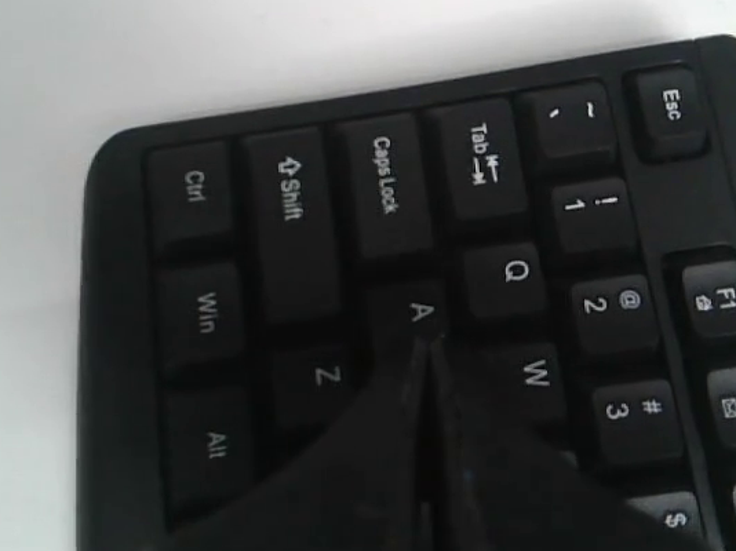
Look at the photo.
Horizontal and vertical move so the jaws point at the keyboard at (578, 218)? A rough figure will do. Write numbers in words.
=> Right by three centimetres / up by three centimetres.
What advance is still needed to bring the fingertips level with the keyboard at (578, 218)? A rough figure will do. Write numbers in words.
=> Two centimetres.
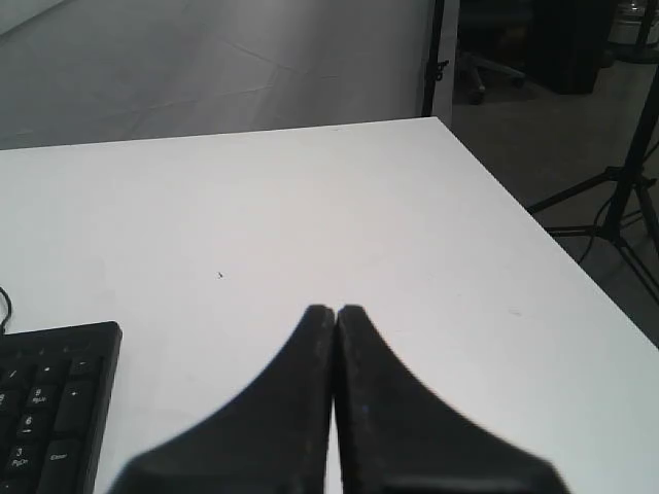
Horizontal and vertical move so the jaws point at the keyboard at (56, 371)? A rough figure will do. Write numbers in words.
=> Left by sixteen centimetres / down by eleven centimetres.
What advance is still needed to bring the fingertips level with the keyboard at (56, 371)? A rough figure will do. Write numbers in words.
=> Fifteen centimetres.
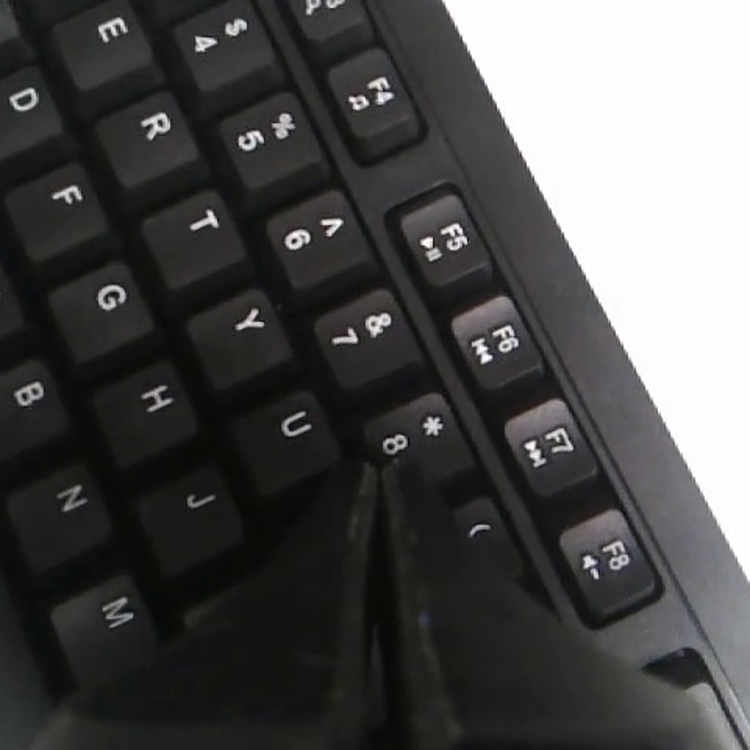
Horizontal and vertical move so the jaws point at the keyboard at (194, 250)? A rough figure will do. Write numbers in words.
=> Left by three centimetres / up by four centimetres.
What advance is still needed to bring the fingertips level with the keyboard at (194, 250)? A rough figure will do. Write numbers in words.
=> Three centimetres.
